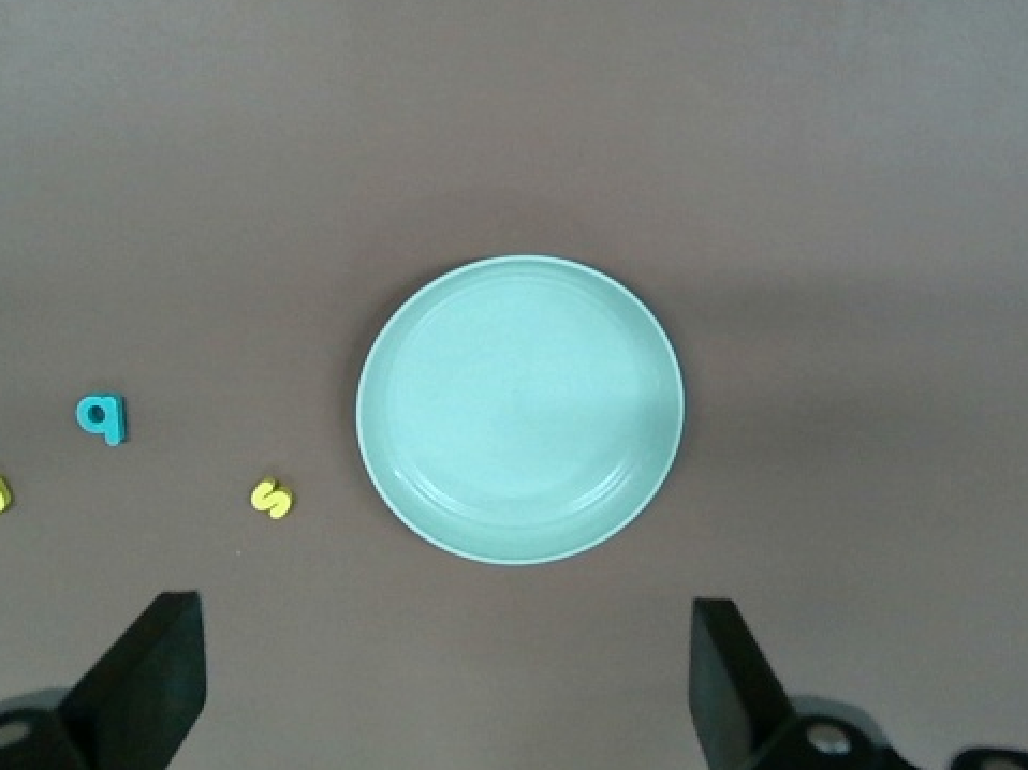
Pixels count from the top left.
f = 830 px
Edge to edge, how wide is the blue plate?
(A) 15.0 in
(B) 28.8 in
(C) 7.8 in
C
what depth is the blue plate at
(A) 5.1 in
(B) 20.6 in
(C) 10.3 in
(D) 41.2 in
B
